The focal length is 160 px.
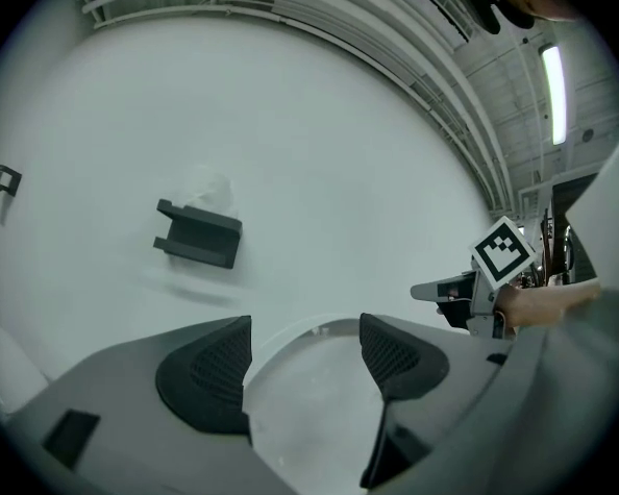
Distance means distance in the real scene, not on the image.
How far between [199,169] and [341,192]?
1.331 ft

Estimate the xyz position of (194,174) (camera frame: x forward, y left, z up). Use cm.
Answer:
(26.0, 23.6, 14.8)

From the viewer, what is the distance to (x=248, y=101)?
392 mm

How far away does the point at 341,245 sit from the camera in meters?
0.475

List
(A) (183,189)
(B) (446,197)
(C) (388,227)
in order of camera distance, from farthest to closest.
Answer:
(B) (446,197)
(C) (388,227)
(A) (183,189)

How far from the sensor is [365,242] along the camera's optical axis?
20.21 inches

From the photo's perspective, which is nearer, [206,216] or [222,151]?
[206,216]

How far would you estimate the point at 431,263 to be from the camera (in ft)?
2.244

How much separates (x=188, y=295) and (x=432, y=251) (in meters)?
1.007

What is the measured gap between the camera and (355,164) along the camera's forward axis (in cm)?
53.6

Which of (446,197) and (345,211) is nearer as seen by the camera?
(345,211)

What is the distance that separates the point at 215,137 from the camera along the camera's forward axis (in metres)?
0.349

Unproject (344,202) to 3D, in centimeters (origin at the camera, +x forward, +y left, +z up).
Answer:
(49.4, -11.4, 14.6)

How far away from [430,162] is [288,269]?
1180mm

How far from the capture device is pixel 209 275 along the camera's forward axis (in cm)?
33.1

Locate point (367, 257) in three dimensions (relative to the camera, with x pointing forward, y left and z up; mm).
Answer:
(510, -194, -36)

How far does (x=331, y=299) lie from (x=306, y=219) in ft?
0.799

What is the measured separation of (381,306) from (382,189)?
1.494 ft

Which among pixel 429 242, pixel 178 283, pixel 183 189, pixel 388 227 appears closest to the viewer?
pixel 183 189

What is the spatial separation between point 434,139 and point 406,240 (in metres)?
1.196

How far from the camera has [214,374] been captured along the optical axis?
5.0cm

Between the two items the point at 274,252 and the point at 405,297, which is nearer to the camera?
the point at 274,252

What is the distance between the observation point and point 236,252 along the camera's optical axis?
14.00 inches
